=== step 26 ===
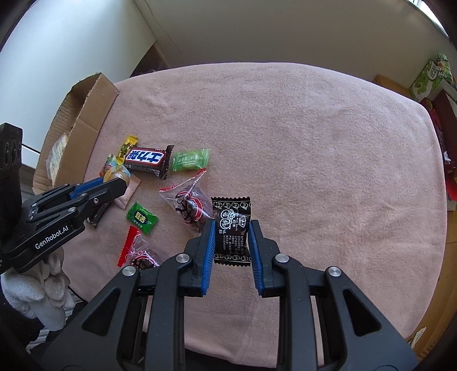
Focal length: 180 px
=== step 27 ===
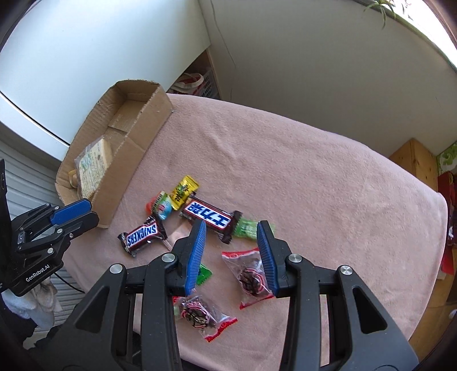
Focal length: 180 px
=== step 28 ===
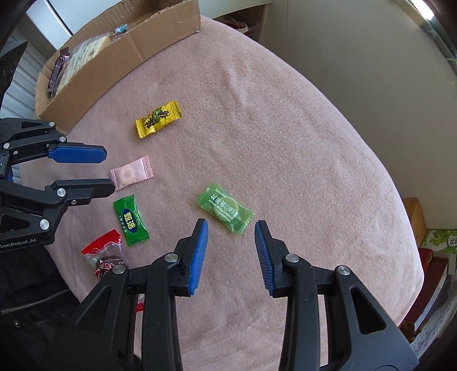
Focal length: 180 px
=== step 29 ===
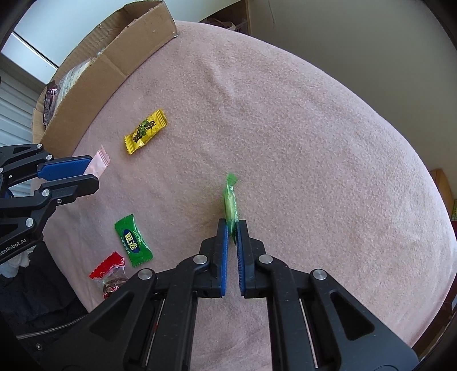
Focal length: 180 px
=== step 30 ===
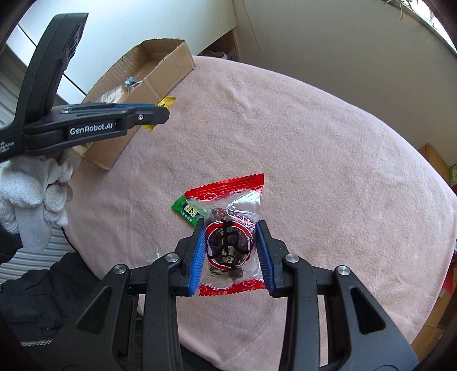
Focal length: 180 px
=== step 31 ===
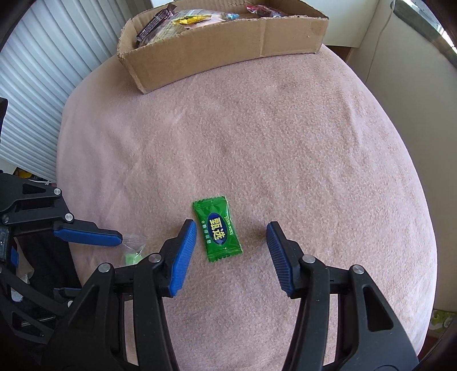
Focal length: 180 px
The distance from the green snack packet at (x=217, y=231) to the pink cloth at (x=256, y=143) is 3 inches.
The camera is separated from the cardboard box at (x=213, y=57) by 6 inches.
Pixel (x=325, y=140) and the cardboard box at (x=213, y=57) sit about 6 inches from each other.
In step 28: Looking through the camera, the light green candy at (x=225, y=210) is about 6 inches away.
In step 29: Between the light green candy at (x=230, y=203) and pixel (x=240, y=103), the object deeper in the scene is pixel (x=240, y=103).
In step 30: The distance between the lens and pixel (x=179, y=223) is 8 inches.
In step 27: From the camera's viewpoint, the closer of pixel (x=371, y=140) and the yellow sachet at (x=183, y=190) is the yellow sachet at (x=183, y=190).
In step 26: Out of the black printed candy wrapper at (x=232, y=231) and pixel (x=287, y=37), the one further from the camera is pixel (x=287, y=37).
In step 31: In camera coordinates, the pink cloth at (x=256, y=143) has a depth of 6 inches.
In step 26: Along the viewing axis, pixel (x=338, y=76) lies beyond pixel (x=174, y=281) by 5 inches.
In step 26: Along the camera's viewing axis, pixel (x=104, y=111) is 10 inches out.
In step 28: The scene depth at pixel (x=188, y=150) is 6 inches.
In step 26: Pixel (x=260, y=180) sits 7 inches from the camera.
